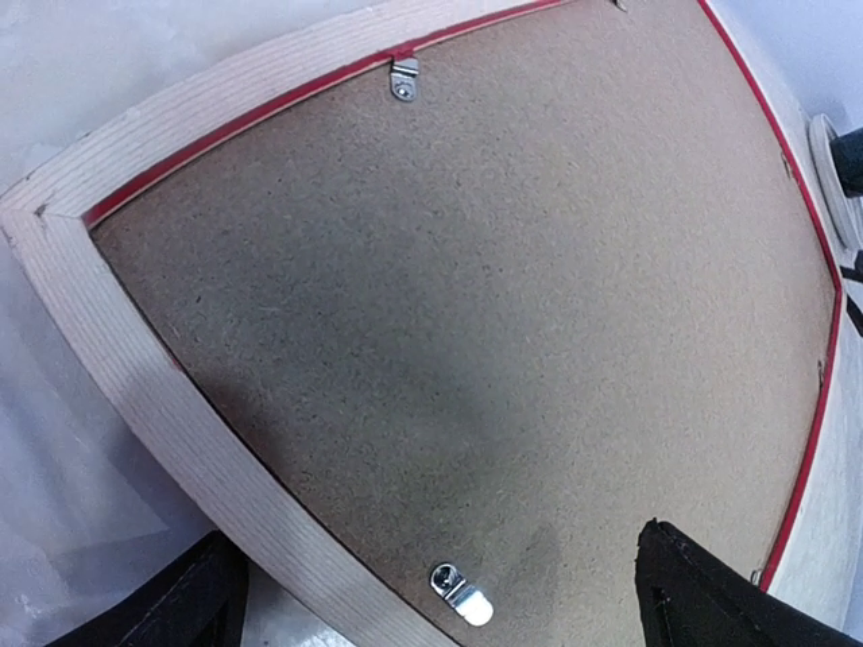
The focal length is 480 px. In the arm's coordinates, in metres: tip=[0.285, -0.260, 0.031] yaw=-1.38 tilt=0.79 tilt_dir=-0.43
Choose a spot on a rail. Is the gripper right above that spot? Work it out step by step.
Rail: at (175, 417)
Spot straight below the gripper: (404, 542)
Error right in the picture ≈ -0.052 m
Error up in the picture ≈ 0.031 m
Picture right, in the arm's axes = (cos(yaw), sin(yaw)) = (cos(-1.38), sin(-1.38)) = (0.190, -0.982)
Picture up, in the arm's axes = (-sin(yaw), cos(yaw)) = (0.982, 0.190)
Move = error right × picture right + error up × picture up = -0.052 × (0.190, -0.982) + 0.031 × (0.982, 0.190) = (0.021, 0.057) m
New position = tip + move = (0.285, -0.260) + (0.021, 0.057) = (0.306, -0.203) m
Length of the move = √(0.021² + 0.057²) = 0.061 m
Lined up (within 0.02 m)? 0.061 ≥ 0.02, so no
